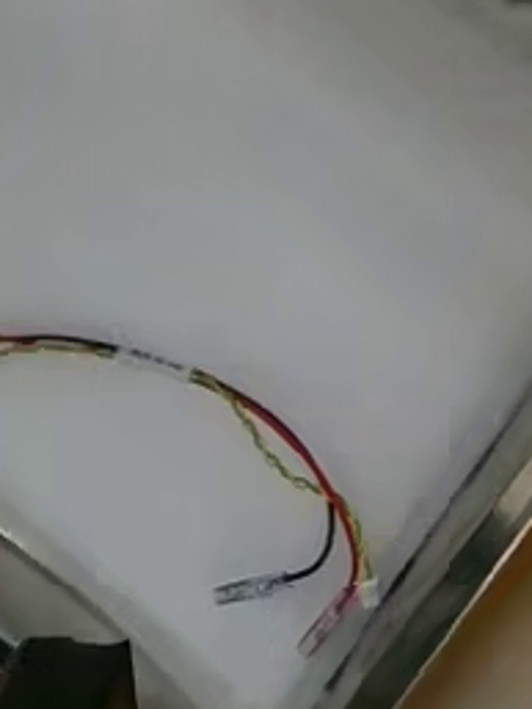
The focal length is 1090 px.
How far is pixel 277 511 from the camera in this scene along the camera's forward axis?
32.8 cm

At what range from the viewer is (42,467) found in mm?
358

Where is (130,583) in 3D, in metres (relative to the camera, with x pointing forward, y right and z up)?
(0.359, -0.040, -0.068)

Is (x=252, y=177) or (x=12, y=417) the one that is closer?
(x=252, y=177)

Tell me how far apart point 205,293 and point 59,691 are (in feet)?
0.70

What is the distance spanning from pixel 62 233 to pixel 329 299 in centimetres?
8.4

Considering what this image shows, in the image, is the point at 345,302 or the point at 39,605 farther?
the point at 39,605

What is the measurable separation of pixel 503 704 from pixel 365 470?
0.272 feet

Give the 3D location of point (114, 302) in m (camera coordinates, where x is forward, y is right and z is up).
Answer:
(0.325, -0.044, 0.016)

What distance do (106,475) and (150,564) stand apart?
0.099 feet

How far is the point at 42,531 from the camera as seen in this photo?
1.204 feet

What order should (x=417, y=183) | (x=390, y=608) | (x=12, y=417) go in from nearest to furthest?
1. (x=417, y=183)
2. (x=390, y=608)
3. (x=12, y=417)

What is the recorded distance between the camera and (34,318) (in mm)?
339

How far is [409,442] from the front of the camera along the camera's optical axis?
0.997ft

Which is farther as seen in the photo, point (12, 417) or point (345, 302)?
point (12, 417)

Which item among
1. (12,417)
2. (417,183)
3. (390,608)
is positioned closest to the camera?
(417,183)

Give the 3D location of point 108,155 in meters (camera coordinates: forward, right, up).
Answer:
(0.309, -0.044, 0.056)

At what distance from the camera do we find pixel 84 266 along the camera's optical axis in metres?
0.33

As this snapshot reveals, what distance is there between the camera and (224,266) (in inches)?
12.10

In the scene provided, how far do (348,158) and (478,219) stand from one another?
3.8 centimetres

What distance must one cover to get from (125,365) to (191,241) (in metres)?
0.05

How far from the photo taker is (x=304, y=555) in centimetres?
32.9

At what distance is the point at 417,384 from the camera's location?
297 millimetres
